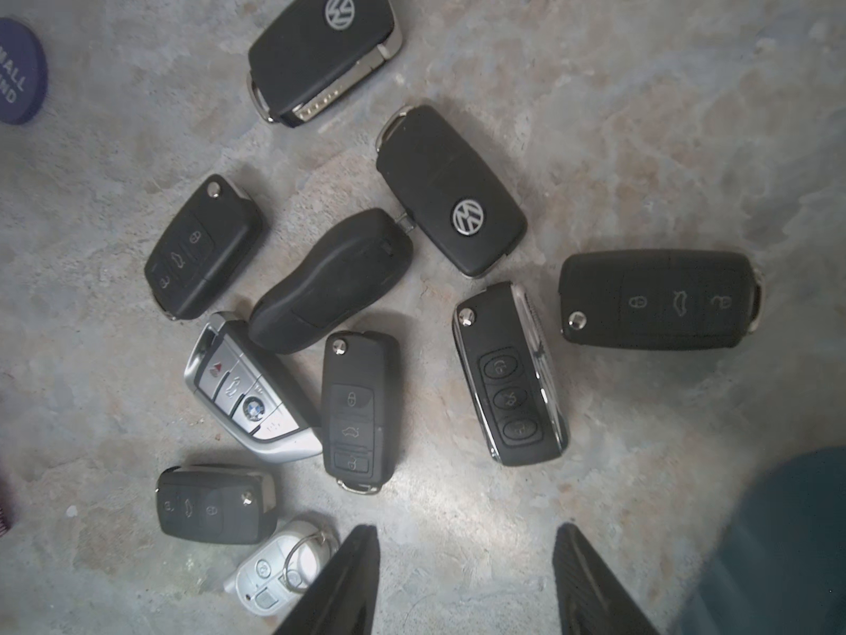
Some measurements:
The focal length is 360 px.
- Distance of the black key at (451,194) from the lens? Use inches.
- 5.6 inches.
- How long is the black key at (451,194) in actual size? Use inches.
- 2.8 inches.
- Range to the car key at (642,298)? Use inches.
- 5.1 inches.
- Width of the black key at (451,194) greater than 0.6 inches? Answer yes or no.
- Yes.
